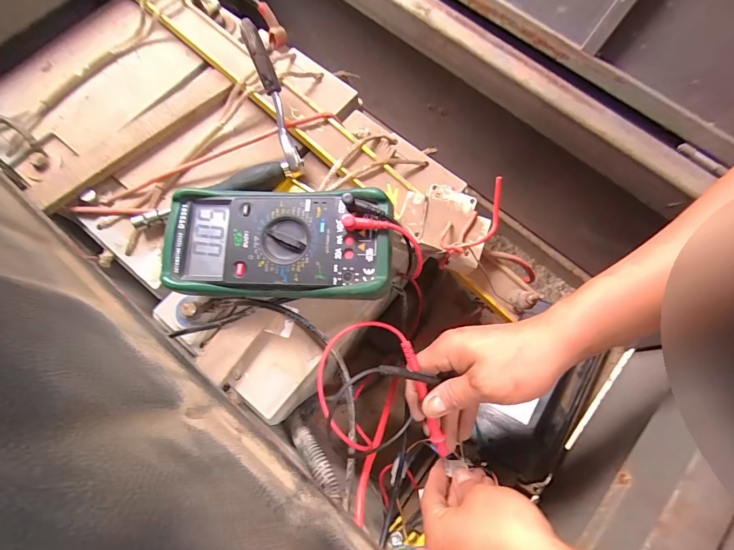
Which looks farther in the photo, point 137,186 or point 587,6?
point 137,186

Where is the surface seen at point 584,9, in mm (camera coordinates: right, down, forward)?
(199, -243, 340)

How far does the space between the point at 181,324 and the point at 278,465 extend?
219 millimetres

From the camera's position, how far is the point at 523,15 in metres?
0.36

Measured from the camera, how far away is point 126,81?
45.4 cm

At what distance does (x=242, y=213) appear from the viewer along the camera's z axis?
0.33m

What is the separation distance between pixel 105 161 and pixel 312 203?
0.25 m

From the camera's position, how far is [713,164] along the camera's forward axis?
32.7 centimetres

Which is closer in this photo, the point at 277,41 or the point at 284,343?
the point at 284,343

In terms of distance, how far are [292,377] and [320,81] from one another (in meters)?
0.35

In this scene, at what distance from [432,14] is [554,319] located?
0.32 meters

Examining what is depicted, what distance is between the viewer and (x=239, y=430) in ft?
0.68

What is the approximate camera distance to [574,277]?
0.55m

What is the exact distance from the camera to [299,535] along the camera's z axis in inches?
5.88

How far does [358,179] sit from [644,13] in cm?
28.8

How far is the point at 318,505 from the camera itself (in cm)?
19.2

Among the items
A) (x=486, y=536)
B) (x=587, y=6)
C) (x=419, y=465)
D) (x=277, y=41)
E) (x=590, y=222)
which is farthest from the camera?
(x=590, y=222)

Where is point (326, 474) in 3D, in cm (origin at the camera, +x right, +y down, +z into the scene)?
(-3.5, 17.2, 32.0)

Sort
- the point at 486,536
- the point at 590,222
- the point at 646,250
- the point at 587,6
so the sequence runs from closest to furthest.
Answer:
the point at 486,536 < the point at 646,250 < the point at 587,6 < the point at 590,222

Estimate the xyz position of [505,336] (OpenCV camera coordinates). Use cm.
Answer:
(11.0, 4.9, 29.6)

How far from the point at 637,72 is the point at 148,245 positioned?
19.83 inches

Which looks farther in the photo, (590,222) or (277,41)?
(590,222)

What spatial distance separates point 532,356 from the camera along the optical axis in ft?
0.92
